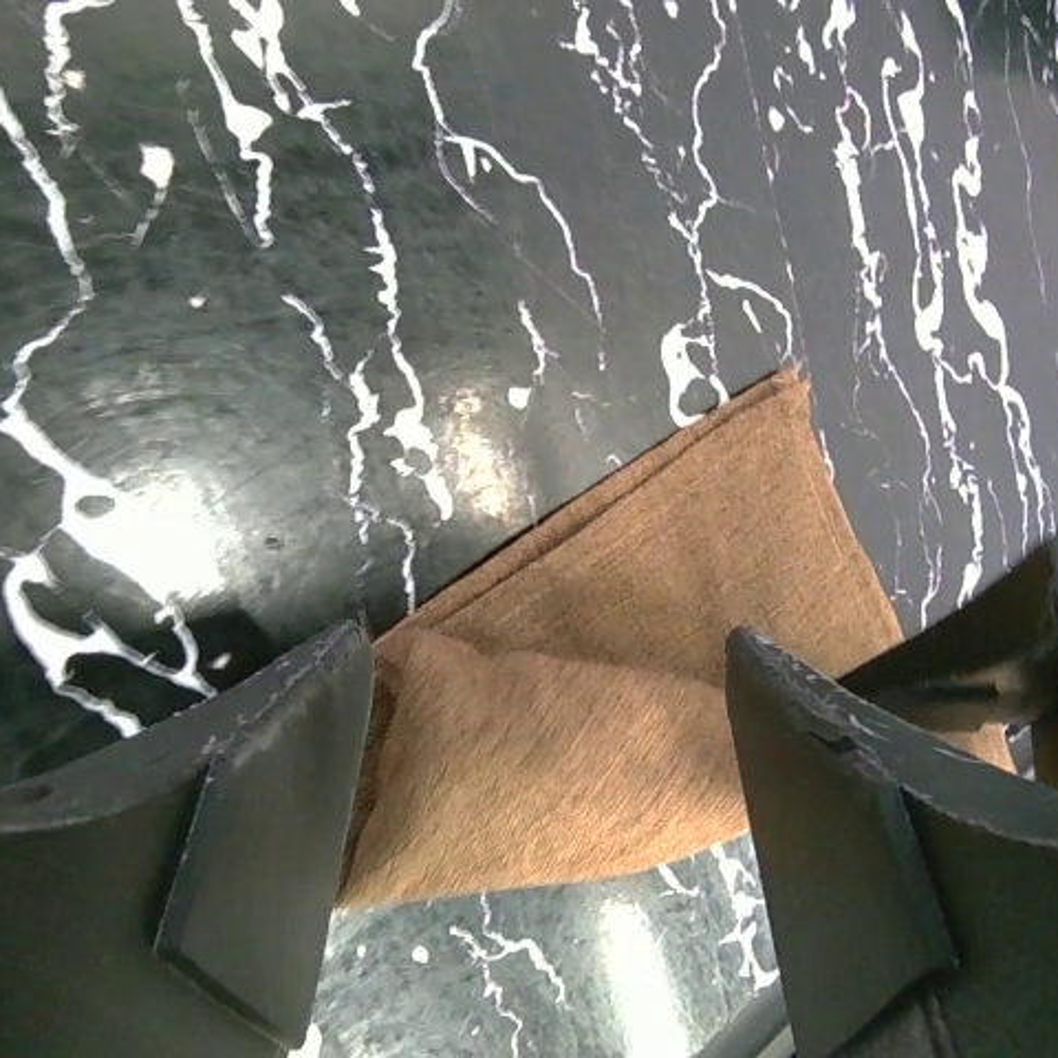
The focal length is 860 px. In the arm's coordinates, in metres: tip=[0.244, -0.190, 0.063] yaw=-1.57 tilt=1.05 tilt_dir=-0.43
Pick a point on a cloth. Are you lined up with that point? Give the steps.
Cloth: at (549, 748)
Going straight down, the gripper lands at: (424, 630)
Offset right in the image ≈ 0.018 m
Offset up in the image ≈ -0.023 m
Image right, in the arm's axes = (cos(yaw), sin(yaw)) = (cos(-1.57), sin(-1.57)) = (0.001, -1.000)
Image up, in the arm's axes = (-sin(yaw), cos(yaw)) = (1.000, 0.001)
Move = offset right * image right + offset up * image up = 0.018 * (0.001, -1.000) + (-0.023) * (1.000, 0.001) = (-0.023, -0.018) m
Goal = tip + move = (0.244, -0.190) + (-0.023, -0.018) = (0.221, -0.208) m
Length of the move = sqrt((-0.023)^2 + (-0.018)^2) = 0.029 m
Lined up (within 0.02 m)? 0.029 >= 0.02, so no
